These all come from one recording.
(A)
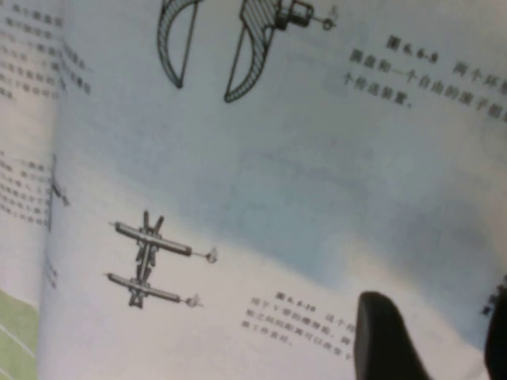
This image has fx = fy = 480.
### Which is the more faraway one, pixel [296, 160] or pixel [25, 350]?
Pixel [25, 350]

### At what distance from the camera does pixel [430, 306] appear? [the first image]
5.0 inches

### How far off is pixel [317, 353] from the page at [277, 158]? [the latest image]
2.4 inches

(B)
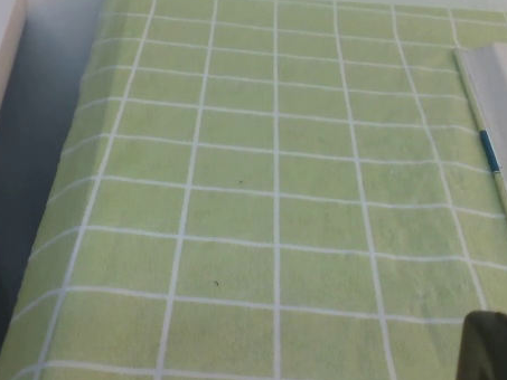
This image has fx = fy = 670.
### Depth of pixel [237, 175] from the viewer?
15.6 inches

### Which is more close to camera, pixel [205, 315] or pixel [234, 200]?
Pixel [205, 315]

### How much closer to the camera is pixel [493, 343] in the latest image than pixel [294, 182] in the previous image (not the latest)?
1.1 inches

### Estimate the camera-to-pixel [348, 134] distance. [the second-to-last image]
4.6 inches

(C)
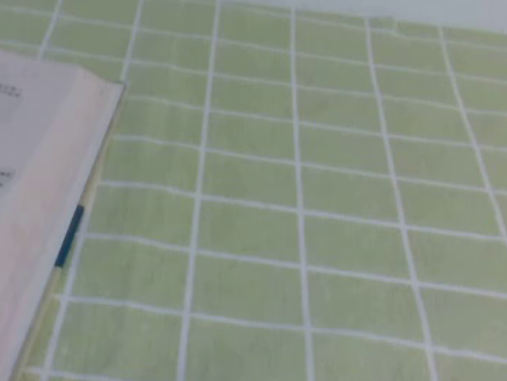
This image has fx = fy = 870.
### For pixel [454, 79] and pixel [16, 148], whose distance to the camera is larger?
Pixel [454, 79]

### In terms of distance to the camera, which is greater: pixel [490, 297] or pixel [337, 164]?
Pixel [337, 164]

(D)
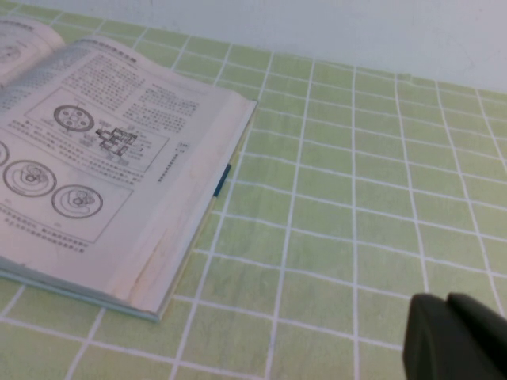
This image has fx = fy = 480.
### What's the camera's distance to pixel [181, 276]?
11.7 inches

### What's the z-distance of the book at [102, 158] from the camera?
13.7 inches

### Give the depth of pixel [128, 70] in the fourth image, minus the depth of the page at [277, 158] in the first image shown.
12.5 inches

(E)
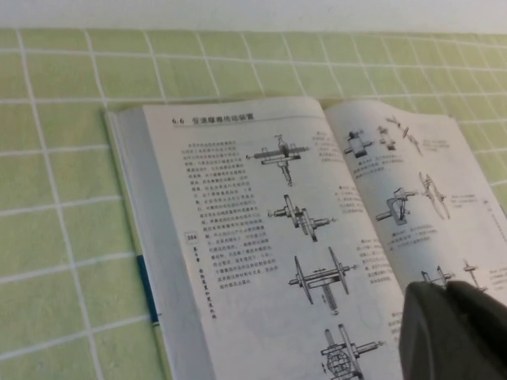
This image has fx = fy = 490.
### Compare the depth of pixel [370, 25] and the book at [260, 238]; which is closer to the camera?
The book at [260, 238]

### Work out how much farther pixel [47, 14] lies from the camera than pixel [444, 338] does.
12.1 inches

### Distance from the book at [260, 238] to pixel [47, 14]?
9.6 inches

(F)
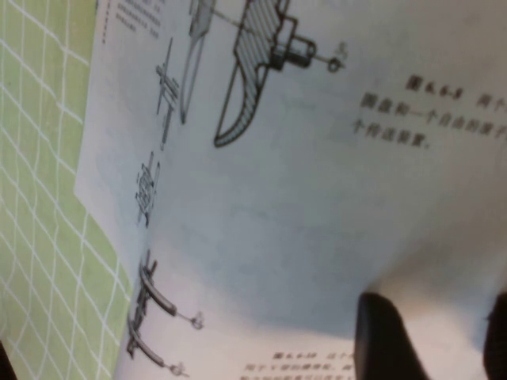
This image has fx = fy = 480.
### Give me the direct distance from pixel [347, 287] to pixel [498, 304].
1.4 inches

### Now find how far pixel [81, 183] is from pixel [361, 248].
9.2 inches

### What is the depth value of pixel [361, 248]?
4.6 inches

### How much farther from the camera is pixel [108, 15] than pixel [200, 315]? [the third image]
7.8 inches

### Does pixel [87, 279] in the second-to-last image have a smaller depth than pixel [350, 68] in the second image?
Yes

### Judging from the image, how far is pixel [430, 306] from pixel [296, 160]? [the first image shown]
2.1 inches

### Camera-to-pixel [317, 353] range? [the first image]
5.7 inches

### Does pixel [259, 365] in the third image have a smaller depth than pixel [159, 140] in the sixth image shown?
No

